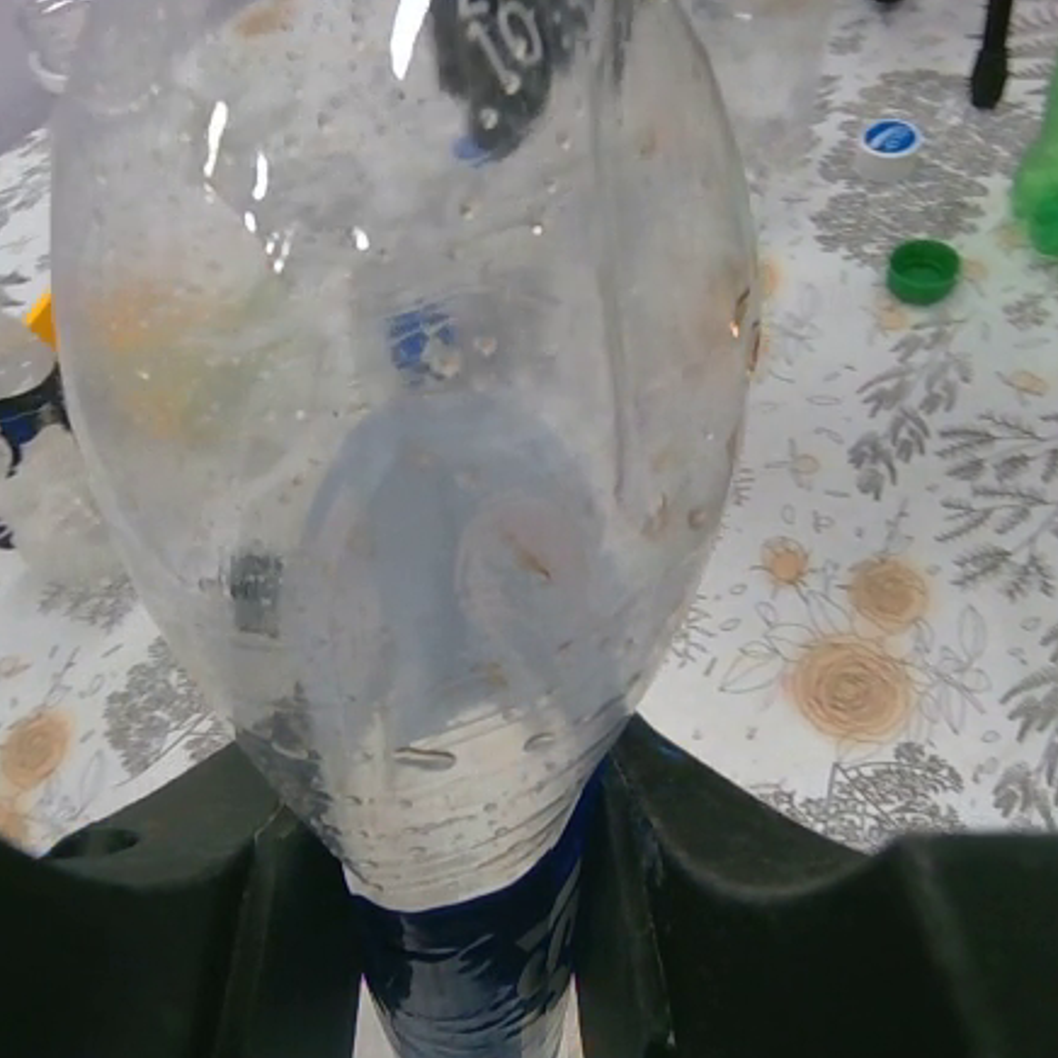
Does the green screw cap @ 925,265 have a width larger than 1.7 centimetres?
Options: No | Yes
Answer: Yes
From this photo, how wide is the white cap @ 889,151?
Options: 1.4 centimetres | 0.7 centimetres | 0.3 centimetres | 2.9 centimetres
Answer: 2.9 centimetres
